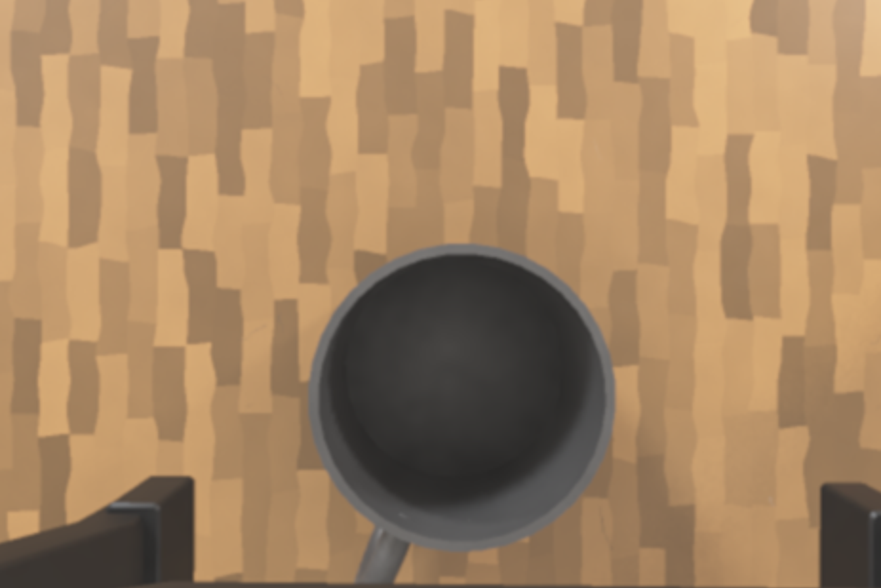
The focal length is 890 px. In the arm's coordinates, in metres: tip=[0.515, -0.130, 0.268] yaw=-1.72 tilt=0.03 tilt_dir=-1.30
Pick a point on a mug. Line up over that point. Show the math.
Mug: pixel (459, 402)
Where the gripper would land: (463, 399)
Offset right in the picture ≈ -0.002 m
Offset up in the picture ≈ -0.001 m
Picture right, in the arm's axes = (cos(yaw), sin(yaw)) = (cos(-1.72), sin(-1.72)) = (-0.149, -0.989)
Picture up, in the arm's axes = (-sin(yaw), cos(yaw)) = (0.989, -0.149)
Move = offset right × picture right + offset up × picture up = -0.002 × (-0.149, -0.989) + (-0.001) × (0.989, -0.149) = (-0.001, 0.002) m
Target = tip + move = (0.515, -0.130) + (-0.001, 0.002) = (0.514, -0.128) m
Length of the move = √((-0.001)² + 0.002²) = 0.002 m
Lined up before moving (within 0.02 m)? 0.002 < 0.02, so yes
